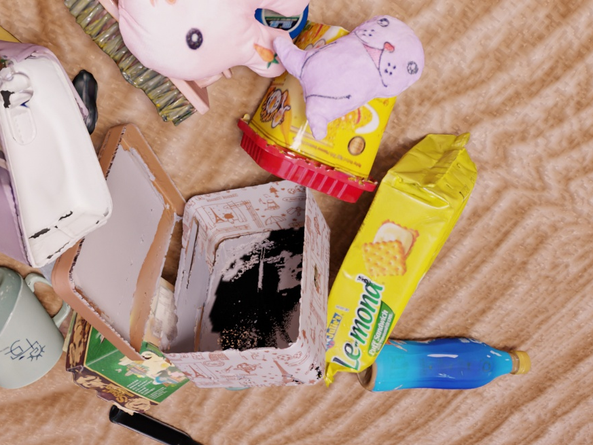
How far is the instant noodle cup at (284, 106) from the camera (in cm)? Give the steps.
Edge pixels: (347, 30), (255, 162)
True size ≈ 13.8 cm
Size in pixels = √((347 - 255)² + (162 - 30)²) = 161 px
Focal length ≈ 620 px
Distance from the camera = focal length × true size / size in pixels = 620 × 13.8 / 161 = 53.1 cm
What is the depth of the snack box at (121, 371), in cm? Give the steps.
Edge pixels: (160, 279), (160, 402)
True size ≈ 12.6 cm
Size in pixels = 402 - 279 = 123 px
Distance from the camera = focal length × true size / size in pixels = 620 × 12.6 / 123 = 63.5 cm
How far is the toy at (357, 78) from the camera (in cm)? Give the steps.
Edge pixels: (303, 97), (421, 43)
True size ≈ 9.7 cm
Size in pixels = √((421 - 303)² + (97 - 43)²) = 130 px
Distance from the camera = focal length × true size / size in pixels = 620 × 9.7 / 130 = 46.3 cm
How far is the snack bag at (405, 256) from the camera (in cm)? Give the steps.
Edge pixels: (453, 134), (328, 385)
True size ≈ 27.4 cm
Size in pixels = √((453 - 328)² + (385 - 134)²) = 280 px
Distance from the camera = focal length × true size / size in pixels = 620 × 27.4 / 280 = 60.7 cm
